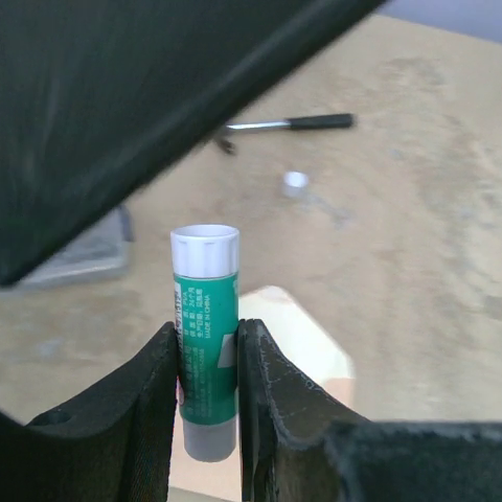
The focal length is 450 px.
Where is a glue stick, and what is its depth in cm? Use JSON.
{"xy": [204, 243], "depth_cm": 12.5}
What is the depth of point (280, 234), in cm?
45.1
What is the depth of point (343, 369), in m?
0.39
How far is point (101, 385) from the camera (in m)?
0.09
